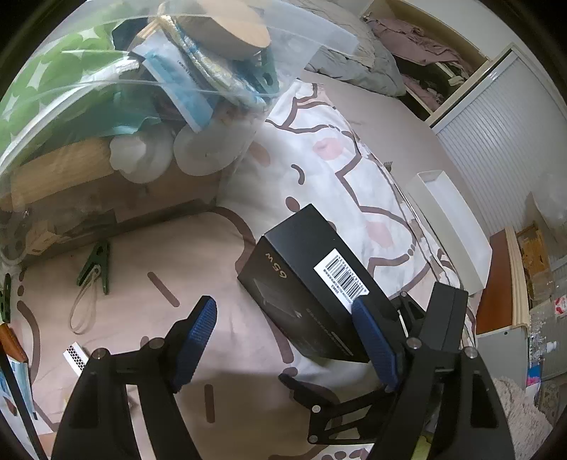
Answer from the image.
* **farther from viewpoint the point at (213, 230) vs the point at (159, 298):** the point at (213, 230)
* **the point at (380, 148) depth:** 461 mm
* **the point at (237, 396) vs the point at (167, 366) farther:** the point at (237, 396)
